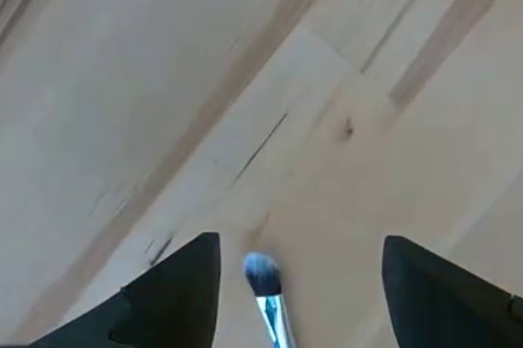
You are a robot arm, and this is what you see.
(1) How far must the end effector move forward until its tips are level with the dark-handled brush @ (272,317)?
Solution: 2.7 cm
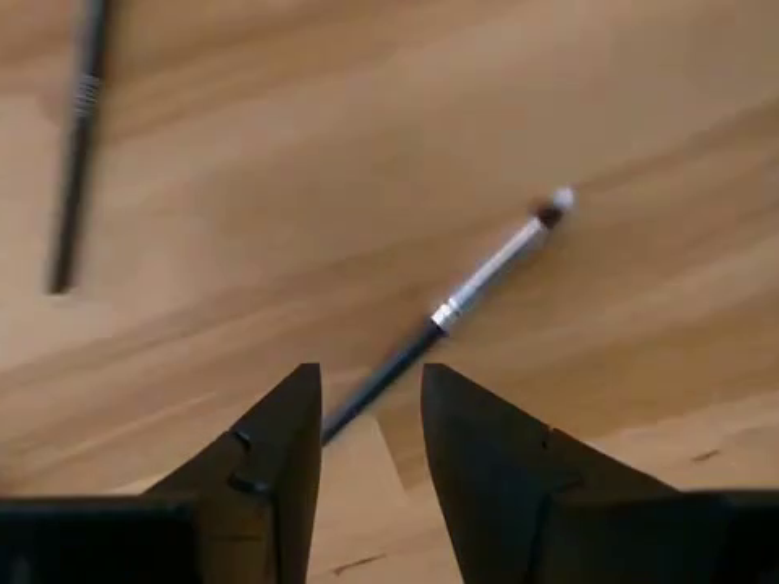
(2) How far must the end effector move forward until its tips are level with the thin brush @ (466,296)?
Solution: 4.9 cm
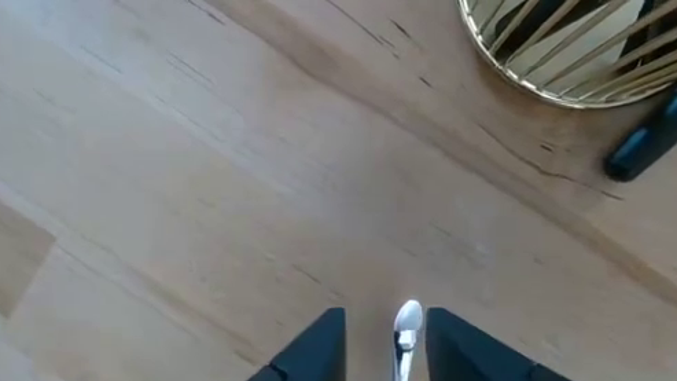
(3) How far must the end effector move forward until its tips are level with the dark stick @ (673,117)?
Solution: 2.7 cm
